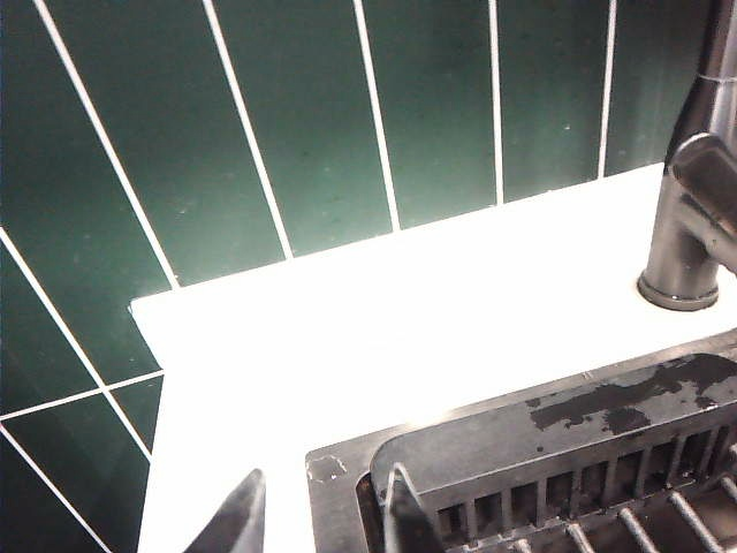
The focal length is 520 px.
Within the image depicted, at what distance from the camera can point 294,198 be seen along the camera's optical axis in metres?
0.340

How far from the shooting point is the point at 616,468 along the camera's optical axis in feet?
0.951

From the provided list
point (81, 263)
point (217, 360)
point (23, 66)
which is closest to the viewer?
point (23, 66)

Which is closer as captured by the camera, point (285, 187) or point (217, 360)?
point (285, 187)

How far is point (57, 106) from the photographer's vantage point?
0.281 meters

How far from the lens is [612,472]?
0.934 feet

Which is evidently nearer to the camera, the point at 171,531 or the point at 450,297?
the point at 171,531

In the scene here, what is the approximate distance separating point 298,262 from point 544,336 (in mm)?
173

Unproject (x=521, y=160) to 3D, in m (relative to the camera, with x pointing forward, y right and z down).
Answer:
(0.363, 0.099, -0.081)

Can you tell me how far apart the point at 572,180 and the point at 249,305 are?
0.250m

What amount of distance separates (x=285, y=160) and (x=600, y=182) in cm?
22.9

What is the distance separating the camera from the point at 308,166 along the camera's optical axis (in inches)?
13.03

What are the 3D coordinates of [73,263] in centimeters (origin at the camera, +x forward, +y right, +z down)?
(32.8, -19.1, -0.9)

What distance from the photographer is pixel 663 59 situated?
0.349 metres

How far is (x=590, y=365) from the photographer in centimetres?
31.8

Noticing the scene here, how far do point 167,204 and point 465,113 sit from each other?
0.642 ft

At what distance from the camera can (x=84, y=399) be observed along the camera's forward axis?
38.2 cm

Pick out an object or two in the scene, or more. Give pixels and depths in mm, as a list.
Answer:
- slatted rack [576, 462]: 271 mm
- white ledge [403, 312]: 390 mm
